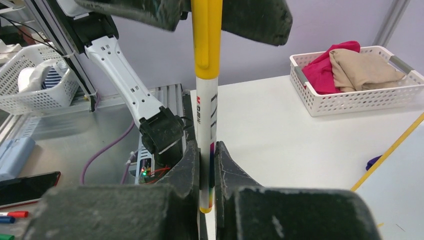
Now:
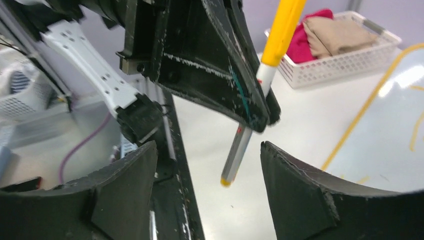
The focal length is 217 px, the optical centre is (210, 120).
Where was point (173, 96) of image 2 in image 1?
[193, 110]
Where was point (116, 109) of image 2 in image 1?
[140, 120]
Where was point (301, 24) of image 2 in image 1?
[326, 54]
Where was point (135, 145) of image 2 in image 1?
[152, 155]
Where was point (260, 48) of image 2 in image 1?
[282, 70]
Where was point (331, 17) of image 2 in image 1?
[358, 50]
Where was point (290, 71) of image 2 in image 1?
[311, 99]
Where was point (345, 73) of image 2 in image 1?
[367, 107]
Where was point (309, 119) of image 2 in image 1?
[326, 150]
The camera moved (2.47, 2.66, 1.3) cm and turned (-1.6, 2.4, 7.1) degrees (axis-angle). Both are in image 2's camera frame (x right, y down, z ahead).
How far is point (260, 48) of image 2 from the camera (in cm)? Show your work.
Same point in image 1: (282, 70)
Lens distortion: small
Without the rotation = (282, 70) rotated by (1.6, -2.4, -7.1) degrees = (266, 56)
Shift in y = 56 − 48 = 8 px, too small to triangulate
Depth ≈ 79.0 cm
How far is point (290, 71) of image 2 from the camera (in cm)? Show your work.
Same point in image 1: (311, 99)
Lens distortion: small
Without the rotation = (311, 99) rotated by (1.6, -2.4, -7.1) degrees = (297, 82)
Shift in y = 82 − 71 = 11 px
Pixels from centre = 82 − 120 = -38 px
Depth = (focal length × move down − pixels from centre × move ahead) / shift = (217 × 2.66 − (-38) × 1.3) / 11 = (577.22 − (-49.4)) / 11 = 626.62 / 11 = 57.0 cm
